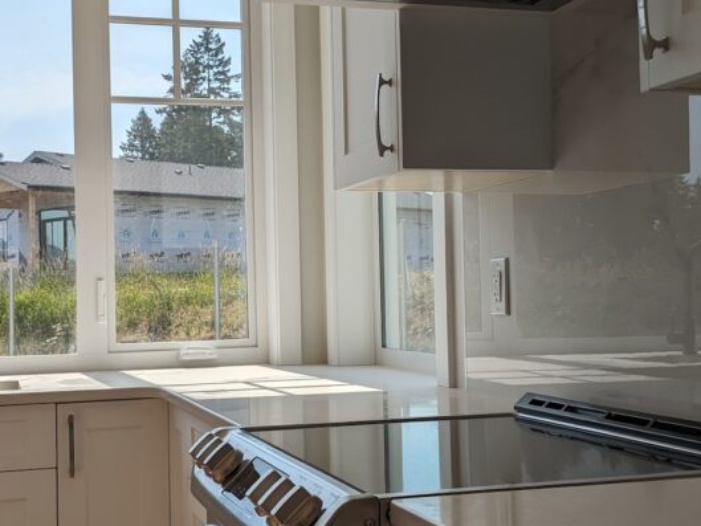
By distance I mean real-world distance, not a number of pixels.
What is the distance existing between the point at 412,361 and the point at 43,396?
3.70 feet

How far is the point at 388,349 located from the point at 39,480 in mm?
1218

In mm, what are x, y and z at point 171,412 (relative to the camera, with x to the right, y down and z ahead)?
(-484, 405, 2878)

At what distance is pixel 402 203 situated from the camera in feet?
11.2

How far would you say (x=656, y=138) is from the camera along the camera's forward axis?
1750mm

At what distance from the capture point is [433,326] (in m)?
3.20

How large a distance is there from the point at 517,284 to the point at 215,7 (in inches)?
77.7

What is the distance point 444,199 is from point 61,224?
153 cm

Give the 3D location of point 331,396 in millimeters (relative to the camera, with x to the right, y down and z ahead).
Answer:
(-44, 316, 2506)

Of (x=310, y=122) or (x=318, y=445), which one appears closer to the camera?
(x=318, y=445)

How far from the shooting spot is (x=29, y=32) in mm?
3620

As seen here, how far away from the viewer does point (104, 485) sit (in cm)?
289

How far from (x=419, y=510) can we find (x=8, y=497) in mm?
1952

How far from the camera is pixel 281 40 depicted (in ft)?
12.3

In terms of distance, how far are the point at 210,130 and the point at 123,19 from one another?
483mm

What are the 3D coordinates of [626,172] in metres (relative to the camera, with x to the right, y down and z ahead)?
(0.48, -0.16, 1.86)

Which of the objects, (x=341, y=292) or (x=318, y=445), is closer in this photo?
(x=318, y=445)

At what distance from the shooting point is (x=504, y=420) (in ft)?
6.65

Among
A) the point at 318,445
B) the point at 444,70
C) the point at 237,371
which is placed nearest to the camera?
the point at 318,445

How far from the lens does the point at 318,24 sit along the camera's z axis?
12.4ft

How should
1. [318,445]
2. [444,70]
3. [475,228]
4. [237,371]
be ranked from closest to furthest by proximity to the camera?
[318,445] < [444,70] < [475,228] < [237,371]

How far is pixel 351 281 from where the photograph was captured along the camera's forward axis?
3.63 meters

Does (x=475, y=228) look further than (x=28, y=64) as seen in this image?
No
